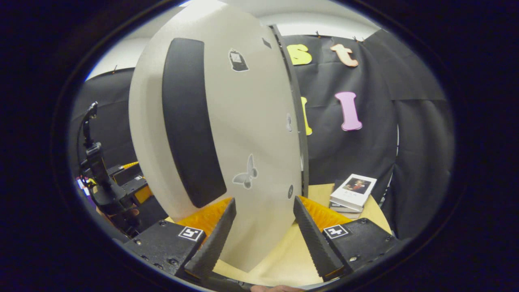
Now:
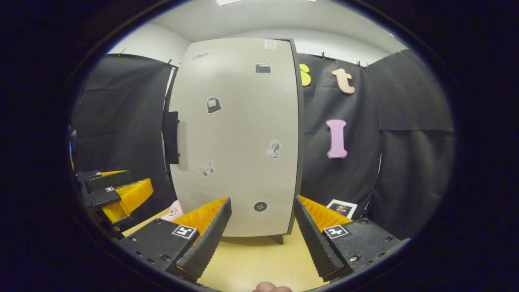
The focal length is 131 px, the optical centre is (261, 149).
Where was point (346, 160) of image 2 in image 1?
[362, 132]
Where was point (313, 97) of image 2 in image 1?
[318, 73]
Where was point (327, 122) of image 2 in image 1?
[336, 95]
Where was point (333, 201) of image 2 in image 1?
[352, 175]
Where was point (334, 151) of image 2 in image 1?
[348, 124]
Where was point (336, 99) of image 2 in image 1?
[341, 73]
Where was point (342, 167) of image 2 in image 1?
[359, 139]
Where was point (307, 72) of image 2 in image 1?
[306, 51]
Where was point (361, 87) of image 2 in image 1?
[364, 59]
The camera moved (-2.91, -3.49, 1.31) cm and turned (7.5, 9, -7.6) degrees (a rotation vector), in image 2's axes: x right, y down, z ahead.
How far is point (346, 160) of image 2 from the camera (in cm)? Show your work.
Same point in image 1: (362, 132)
Lens distortion: too large to triangulate
Depth by eye ≈ 80.8 cm
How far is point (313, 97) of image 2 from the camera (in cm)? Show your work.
Same point in image 1: (318, 73)
Lens distortion: too large to triangulate
Depth by eye ≈ 85.3 cm
